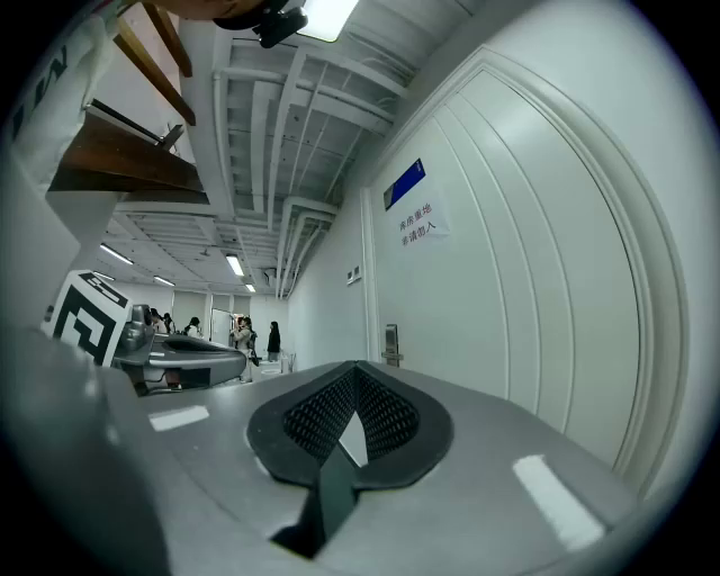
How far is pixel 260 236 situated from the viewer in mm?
2283

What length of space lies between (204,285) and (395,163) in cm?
438.0

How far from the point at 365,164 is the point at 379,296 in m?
1.00

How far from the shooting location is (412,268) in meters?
0.67

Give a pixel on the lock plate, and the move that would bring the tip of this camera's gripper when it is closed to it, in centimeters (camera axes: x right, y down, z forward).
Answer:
(392, 344), offset (14.5, 22.3, 62.1)

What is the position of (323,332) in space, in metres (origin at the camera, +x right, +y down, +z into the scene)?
(-0.379, 0.496, 1.649)

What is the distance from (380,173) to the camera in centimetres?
91.6

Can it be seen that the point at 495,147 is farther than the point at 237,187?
No

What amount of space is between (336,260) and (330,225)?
1.774 ft

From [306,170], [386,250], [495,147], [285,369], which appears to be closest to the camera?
[495,147]

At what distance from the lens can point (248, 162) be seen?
117.1 centimetres

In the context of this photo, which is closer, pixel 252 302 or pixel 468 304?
pixel 468 304

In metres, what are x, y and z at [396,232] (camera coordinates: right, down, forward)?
(0.166, -0.238, 0.769)

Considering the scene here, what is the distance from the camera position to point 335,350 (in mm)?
1337

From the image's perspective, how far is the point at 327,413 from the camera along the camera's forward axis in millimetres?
73

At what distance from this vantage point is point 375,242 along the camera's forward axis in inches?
36.74

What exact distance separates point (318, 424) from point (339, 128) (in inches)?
61.65

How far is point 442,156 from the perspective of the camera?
1.733 ft
